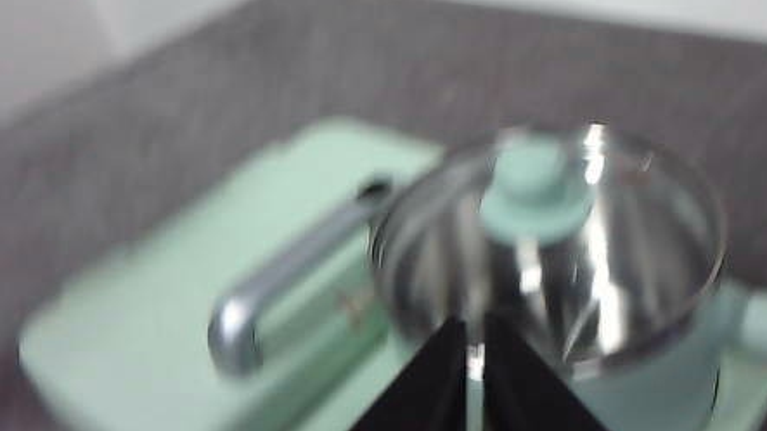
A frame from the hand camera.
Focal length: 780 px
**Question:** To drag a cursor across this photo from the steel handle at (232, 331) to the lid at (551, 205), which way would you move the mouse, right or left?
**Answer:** right

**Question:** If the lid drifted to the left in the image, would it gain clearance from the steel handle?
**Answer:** no

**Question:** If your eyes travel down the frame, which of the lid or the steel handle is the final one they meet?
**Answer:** the steel handle

